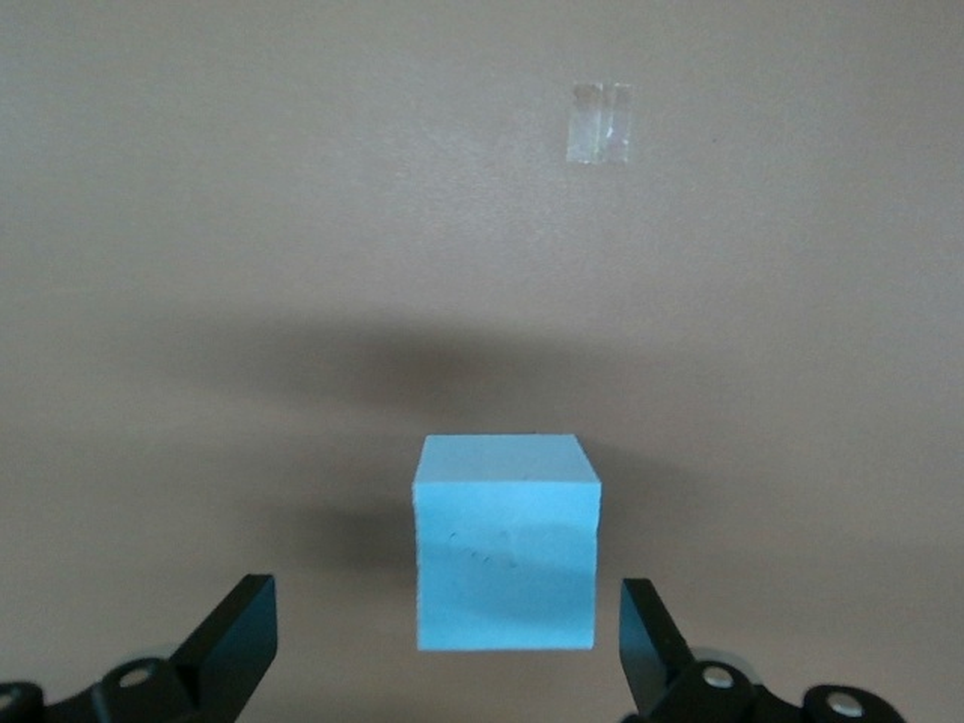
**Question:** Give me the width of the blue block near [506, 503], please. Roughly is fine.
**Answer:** 0.06 m

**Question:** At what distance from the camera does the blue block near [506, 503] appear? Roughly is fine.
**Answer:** 0.19 m

